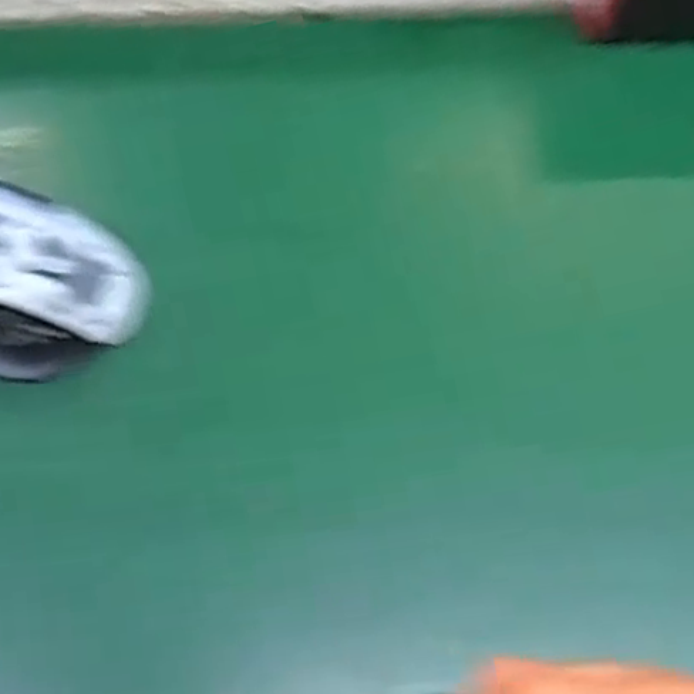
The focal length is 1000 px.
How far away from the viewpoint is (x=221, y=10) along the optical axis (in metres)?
0.48

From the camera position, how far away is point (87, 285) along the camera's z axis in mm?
385

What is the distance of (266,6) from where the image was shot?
1.593 feet

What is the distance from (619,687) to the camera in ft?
0.93

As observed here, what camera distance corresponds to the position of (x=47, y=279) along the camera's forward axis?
37.5cm
